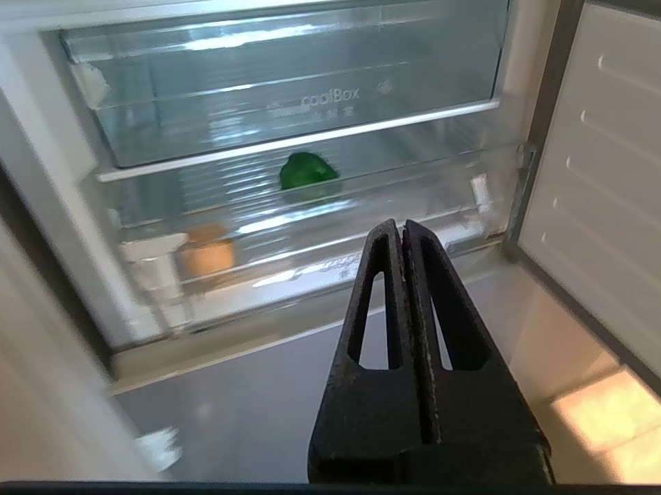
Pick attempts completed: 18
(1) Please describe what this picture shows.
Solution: A black two-fingered gripper is positioned in front of an open refrigeration compartment with clear drawers, one of which holds a green object and an orange object.
(2) In this picture, how far from the camera is the point located at x=251, y=412?
Solution: The image puts the point located at x=251, y=412 at a depth of 69.9 centimeters.
(3) How far is the green bell pepper located at x=307, y=172 from where the picture was taken?
Solution: In camera coordinates, the green bell pepper located at x=307, y=172 has a depth of 61.8 centimeters.
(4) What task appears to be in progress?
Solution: The gripper appears to be handling items in the refrigerator, though the exact task is not certain.
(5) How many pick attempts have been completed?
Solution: A total of 18 pick attempts have been completed.
